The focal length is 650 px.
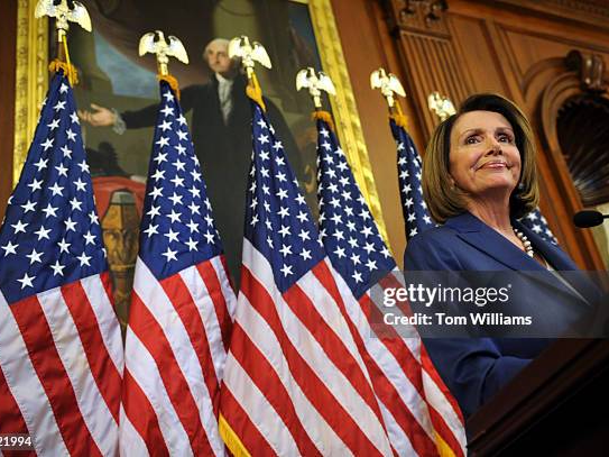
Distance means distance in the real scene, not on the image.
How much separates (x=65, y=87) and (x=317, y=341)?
1999 millimetres

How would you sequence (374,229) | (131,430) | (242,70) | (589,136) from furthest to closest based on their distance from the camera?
(589,136) > (242,70) > (374,229) > (131,430)

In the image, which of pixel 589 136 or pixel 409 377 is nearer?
pixel 409 377

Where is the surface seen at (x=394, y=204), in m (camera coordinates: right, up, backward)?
(0.66, 0.17, -4.82)

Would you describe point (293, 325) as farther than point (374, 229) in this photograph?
No

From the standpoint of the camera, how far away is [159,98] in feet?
14.8

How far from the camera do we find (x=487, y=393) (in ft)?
4.61

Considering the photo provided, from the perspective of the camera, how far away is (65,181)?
333 cm

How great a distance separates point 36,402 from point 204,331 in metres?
0.79

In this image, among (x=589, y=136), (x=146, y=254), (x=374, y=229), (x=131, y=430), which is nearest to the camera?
(x=131, y=430)

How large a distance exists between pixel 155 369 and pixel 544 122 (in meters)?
4.50

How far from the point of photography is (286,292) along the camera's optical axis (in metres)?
3.42

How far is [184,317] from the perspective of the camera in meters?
3.11

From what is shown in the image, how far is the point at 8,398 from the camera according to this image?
270 cm

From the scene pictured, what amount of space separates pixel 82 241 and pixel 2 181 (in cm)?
98

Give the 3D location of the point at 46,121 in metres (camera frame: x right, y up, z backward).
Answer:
(-1.39, 0.57, -3.51)

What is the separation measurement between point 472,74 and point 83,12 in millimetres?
3589

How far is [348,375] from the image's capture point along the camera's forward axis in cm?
322

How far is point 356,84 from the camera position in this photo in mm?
5408

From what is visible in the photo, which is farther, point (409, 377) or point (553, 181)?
point (553, 181)

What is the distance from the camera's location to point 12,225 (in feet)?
10.1

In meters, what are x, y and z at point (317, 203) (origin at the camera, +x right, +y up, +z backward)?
(0.09, 0.17, -4.46)

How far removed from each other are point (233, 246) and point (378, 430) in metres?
1.53
